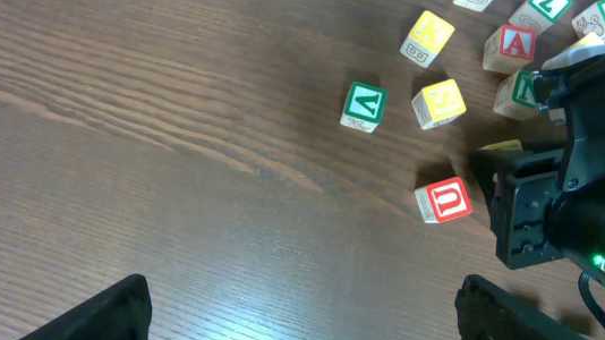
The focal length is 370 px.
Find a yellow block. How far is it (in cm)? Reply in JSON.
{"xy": [432, 31], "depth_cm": 31.0}
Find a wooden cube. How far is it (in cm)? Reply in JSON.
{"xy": [437, 103], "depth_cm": 30.1}
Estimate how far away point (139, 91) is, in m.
0.333
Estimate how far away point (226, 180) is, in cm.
32.1
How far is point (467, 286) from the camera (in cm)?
8.9
